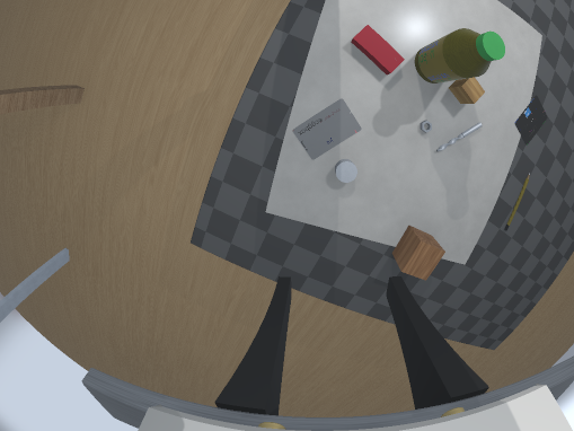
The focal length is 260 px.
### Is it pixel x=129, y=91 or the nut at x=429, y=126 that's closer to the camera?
nut at x=429, y=126

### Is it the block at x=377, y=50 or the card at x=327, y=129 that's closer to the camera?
block

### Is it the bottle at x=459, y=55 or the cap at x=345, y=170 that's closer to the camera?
bottle

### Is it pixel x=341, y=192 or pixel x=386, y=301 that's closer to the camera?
pixel x=341, y=192

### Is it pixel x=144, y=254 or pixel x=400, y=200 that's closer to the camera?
pixel x=400, y=200

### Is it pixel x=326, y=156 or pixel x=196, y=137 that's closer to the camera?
pixel x=326, y=156

